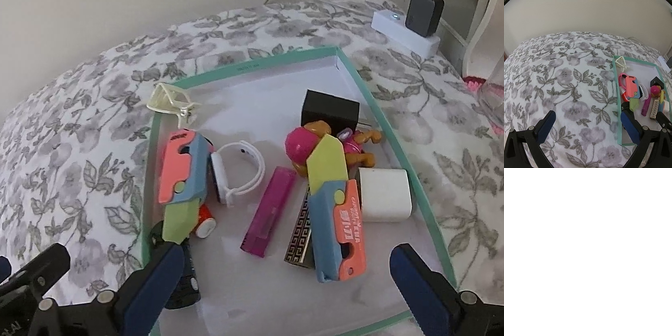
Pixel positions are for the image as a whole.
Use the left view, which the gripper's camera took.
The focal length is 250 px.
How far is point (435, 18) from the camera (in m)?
0.268
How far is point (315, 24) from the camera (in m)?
0.374
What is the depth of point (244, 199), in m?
0.220
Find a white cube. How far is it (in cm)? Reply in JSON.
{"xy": [385, 195], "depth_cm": 18.2}
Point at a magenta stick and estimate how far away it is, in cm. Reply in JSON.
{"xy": [267, 209], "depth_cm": 20.4}
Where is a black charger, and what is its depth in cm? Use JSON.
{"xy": [421, 15], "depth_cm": 27.4}
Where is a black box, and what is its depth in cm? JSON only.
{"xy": [330, 110], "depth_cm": 21.3}
